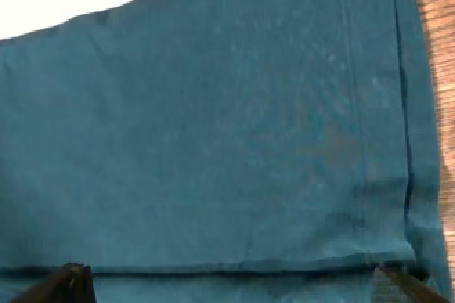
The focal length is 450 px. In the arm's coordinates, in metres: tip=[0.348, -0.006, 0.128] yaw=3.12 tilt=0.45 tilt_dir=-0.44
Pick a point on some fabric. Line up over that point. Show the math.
Fabric: at (179, 143)
Where the gripper would land: (350, 129)
Offset right in the picture ≈ -0.098 m
Offset up in the picture ≈ -0.020 m
Picture right, in the arm's axes = (cos(yaw), sin(yaw)) = (cos(3.12), sin(3.12)) = (-1.000, 0.022)
Picture up, in the arm's axes = (-sin(yaw), cos(yaw)) = (-0.022, -1.000)
Move = offset right × picture right + offset up × picture up = -0.098 × (-1.000, 0.022) + (-0.020) × (-0.022, -1.000) = (0.098, 0.018) m
Goal = tip + move = (0.348, -0.006) + (0.098, 0.018) = (0.446, 0.012) m
Distance to move = √(0.098² + 0.018²) = 0.100 m
Lined up already (within 0.02 m)? 0.100 ≥ 0.02, so no
